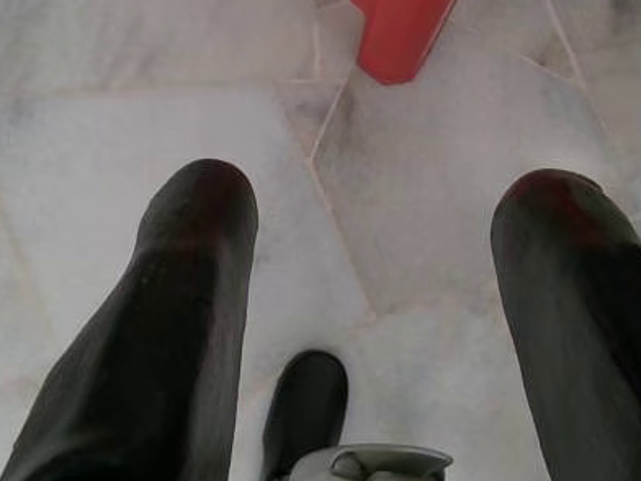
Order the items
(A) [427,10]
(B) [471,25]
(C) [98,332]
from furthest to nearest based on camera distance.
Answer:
(B) [471,25] → (A) [427,10] → (C) [98,332]

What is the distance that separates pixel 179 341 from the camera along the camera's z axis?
0.214 feet

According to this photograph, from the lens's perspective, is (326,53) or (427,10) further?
(326,53)

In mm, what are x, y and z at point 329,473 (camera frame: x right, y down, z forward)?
(4, 111, 329)

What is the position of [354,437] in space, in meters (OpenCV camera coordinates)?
(0.032, 0.189, 0.655)

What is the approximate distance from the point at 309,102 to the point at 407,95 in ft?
0.337

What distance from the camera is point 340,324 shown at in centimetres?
66.0

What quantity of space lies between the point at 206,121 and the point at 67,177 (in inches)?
5.64

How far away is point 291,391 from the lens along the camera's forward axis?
0.629 m

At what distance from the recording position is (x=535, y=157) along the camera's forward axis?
690 millimetres

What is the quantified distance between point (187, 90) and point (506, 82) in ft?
1.093

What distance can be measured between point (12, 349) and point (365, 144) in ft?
1.274

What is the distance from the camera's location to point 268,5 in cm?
66.8

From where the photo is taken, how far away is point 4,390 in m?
0.624

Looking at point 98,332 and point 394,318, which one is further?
point 394,318

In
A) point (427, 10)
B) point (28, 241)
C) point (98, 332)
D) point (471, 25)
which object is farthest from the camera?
point (471, 25)

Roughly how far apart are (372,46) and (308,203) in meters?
0.165

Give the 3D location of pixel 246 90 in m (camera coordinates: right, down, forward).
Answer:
(-0.075, -0.151, 0.661)

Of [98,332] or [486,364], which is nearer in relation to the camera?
[98,332]

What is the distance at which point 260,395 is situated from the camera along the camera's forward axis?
648 millimetres

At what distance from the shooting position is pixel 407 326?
2.186 feet

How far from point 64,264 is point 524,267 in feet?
1.984

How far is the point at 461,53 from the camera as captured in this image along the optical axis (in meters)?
0.689
